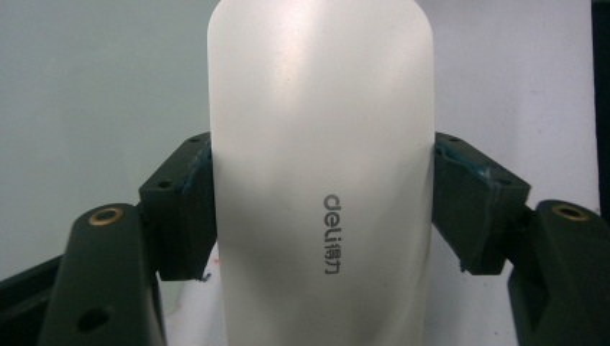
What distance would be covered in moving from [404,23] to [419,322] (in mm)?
96

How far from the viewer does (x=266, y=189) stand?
0.310 ft

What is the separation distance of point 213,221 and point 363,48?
0.227 ft

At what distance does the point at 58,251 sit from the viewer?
223mm

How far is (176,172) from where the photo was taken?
0.081m

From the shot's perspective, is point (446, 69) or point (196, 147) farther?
point (446, 69)

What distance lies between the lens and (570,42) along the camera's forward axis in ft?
0.517

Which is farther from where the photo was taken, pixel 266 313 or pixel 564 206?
pixel 266 313

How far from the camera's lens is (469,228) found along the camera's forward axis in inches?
3.20

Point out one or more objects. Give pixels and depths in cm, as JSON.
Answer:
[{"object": "white eraser", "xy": [321, 173], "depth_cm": 9.4}]

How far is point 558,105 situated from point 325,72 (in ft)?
0.433

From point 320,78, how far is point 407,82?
0.027 meters

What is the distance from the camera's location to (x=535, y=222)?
0.226ft

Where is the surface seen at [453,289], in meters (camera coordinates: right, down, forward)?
(0.069, 0.054, 0.144)

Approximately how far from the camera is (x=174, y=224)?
2.98 inches

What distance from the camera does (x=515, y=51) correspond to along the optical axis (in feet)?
0.539

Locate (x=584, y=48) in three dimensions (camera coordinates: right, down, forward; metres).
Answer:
(0.139, -0.062, 0.155)

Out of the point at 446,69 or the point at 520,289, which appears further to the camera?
the point at 446,69
